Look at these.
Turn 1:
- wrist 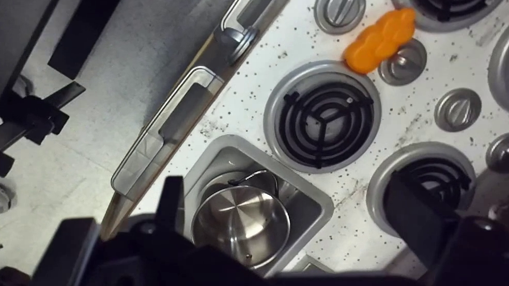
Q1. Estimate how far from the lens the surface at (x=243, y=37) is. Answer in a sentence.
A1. From the viewpoint of this photo, the surface at (x=243, y=37) is 47.7 cm away.

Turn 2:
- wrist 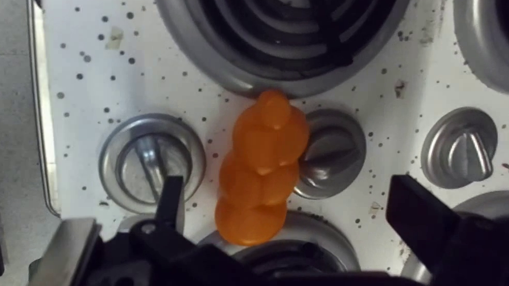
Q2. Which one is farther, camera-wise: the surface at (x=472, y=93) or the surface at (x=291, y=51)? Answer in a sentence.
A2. Between the surface at (x=472, y=93) and the surface at (x=291, y=51), the object deeper in the scene is the surface at (x=472, y=93).

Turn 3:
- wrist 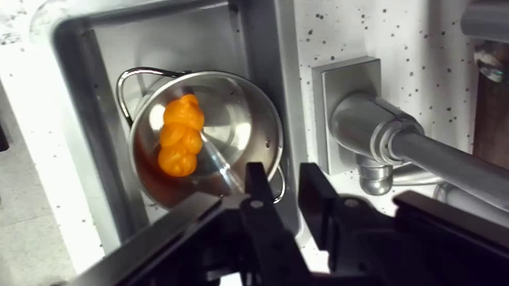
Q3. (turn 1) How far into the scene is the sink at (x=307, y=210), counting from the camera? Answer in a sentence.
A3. The sink at (x=307, y=210) appears at a camera distance of 50.9 cm.

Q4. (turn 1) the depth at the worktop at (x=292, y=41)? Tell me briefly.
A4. The depth of the worktop at (x=292, y=41) is 41.9 cm.

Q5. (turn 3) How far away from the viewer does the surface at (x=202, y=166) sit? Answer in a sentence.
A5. The camera sees the surface at (x=202, y=166) at a depth of 34.5 cm.

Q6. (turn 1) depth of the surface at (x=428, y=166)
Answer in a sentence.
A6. The photo places the surface at (x=428, y=166) at a depth of 48.9 cm.

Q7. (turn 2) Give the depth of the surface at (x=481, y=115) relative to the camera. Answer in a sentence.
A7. The surface at (x=481, y=115) appears at a camera distance of 25.7 cm.

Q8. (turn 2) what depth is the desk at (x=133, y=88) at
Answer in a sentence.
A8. The camera's distance to the desk at (x=133, y=88) comes out to 18.4 cm.

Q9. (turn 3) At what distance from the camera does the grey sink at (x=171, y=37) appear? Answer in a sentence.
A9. The distance between the lens and the grey sink at (x=171, y=37) is 30.0 cm.

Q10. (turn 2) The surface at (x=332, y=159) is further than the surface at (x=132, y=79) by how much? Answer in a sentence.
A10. How much farther the surface at (x=332, y=159) is than the surface at (x=132, y=79) from the camera: 4.4 cm.

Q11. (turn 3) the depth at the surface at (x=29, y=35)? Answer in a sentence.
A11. The distance from the camera to the surface at (x=29, y=35) is 24.4 cm.

